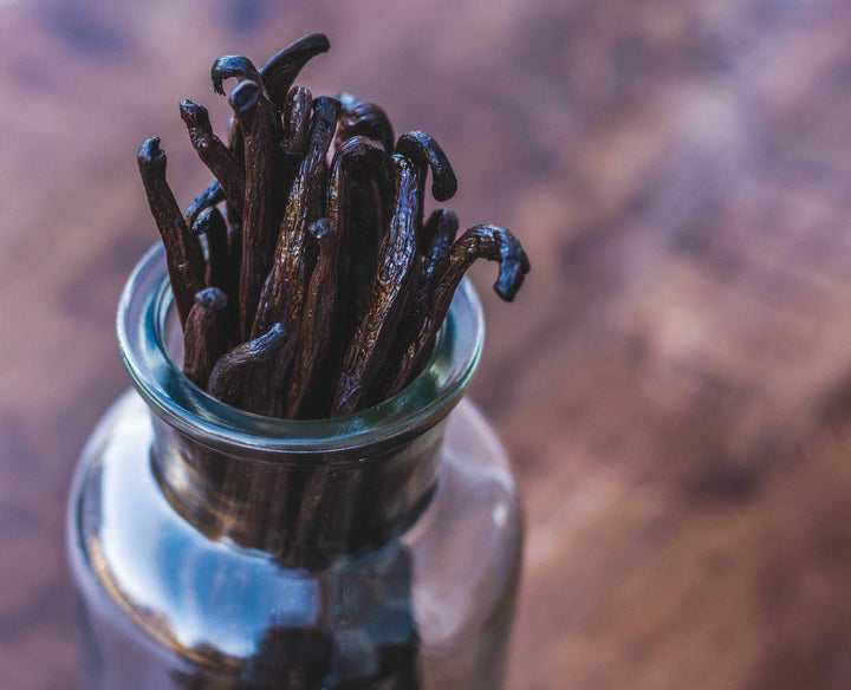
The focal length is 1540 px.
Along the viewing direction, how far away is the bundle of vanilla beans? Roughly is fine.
21cm
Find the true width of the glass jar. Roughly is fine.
7cm
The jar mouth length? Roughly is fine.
5cm
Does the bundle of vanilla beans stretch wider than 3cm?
yes
